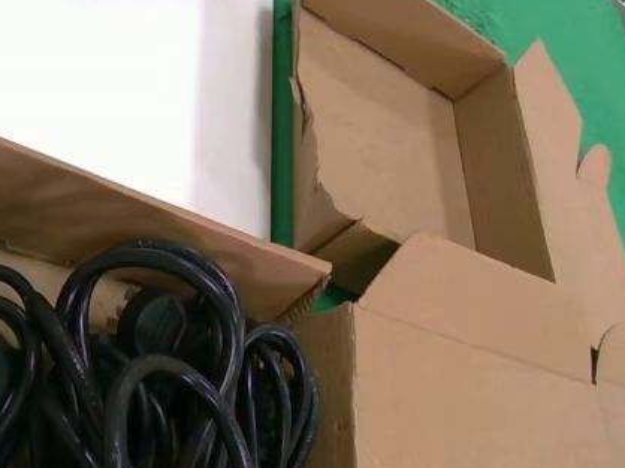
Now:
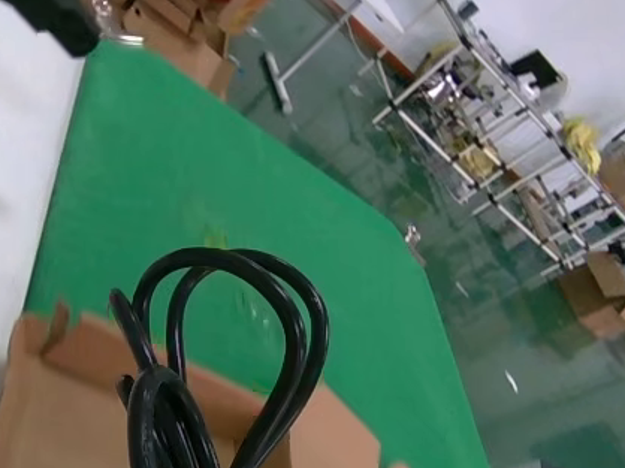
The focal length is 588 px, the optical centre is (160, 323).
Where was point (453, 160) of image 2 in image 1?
out of view
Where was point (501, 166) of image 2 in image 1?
out of view
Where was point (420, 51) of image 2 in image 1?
out of view
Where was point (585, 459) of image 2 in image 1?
out of view
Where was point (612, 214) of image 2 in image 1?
out of view
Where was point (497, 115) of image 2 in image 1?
out of view
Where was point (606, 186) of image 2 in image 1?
out of view
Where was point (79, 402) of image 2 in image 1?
[332, 43]
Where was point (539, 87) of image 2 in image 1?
out of view
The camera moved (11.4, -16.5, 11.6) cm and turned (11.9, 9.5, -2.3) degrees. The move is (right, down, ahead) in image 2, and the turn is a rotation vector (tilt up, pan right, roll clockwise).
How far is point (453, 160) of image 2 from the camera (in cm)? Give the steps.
Same point in image 1: out of view, so can't triangulate
Depth: about 400.7 cm
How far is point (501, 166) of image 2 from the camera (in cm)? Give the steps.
Same point in image 1: out of view, so can't triangulate
Depth: about 391.6 cm
